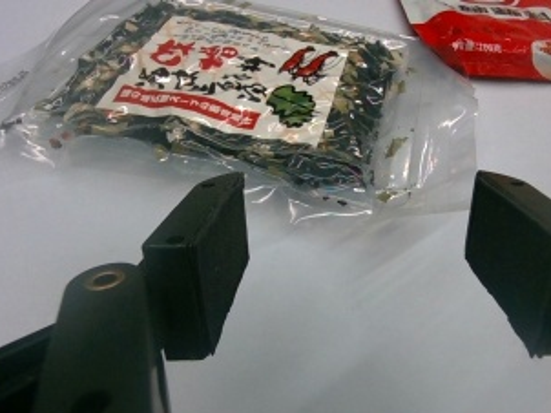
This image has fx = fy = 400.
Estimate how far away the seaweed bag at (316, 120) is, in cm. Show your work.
Real size: about 25.1 cm
Endpoints: (42, 59), (473, 156)
Size in the image = sqrt((473 - 42)^2 + (156 - 59)^2) = 442 px
Distance = focal length * real size / size in the image = 400 * 25.1 / 442 = 22.7 cm
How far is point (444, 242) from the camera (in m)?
0.192
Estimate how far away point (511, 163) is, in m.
0.229
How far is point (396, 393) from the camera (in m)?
0.148
